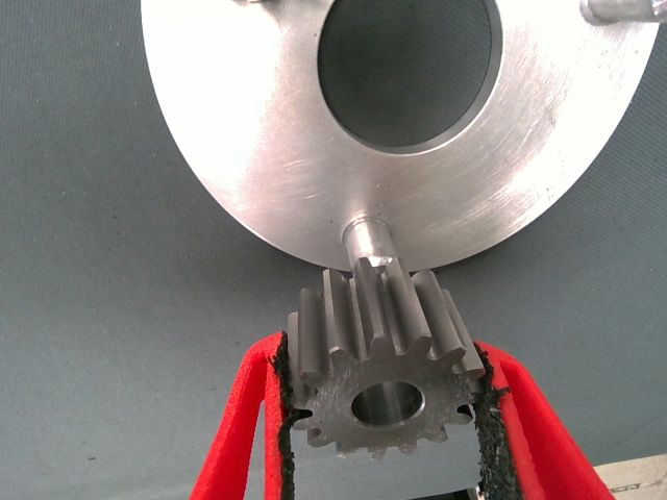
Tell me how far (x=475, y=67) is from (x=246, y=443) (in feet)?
0.366

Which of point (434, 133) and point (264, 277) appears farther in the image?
point (264, 277)

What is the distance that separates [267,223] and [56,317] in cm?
9.0

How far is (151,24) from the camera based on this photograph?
9.6 cm

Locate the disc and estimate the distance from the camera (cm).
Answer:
[262, 156], 11.6 cm

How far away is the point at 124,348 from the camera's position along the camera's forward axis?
158 mm

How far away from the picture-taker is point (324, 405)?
0.080m

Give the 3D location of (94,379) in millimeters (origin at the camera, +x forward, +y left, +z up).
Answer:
(165, 101, -52)

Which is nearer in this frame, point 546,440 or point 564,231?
point 546,440

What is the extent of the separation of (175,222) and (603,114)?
0.135 m

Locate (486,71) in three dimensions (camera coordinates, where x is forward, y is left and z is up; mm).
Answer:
(115, -42, 53)

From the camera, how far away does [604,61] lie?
4.33 inches

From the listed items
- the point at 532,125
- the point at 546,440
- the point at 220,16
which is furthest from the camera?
the point at 532,125

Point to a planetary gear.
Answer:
(383, 368)

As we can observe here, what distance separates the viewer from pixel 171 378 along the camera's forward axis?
6.64 inches

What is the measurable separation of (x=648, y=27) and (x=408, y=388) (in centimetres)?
11.3

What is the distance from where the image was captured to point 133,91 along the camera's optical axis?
110 mm

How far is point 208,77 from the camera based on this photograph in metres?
0.103

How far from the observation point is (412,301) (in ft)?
0.258
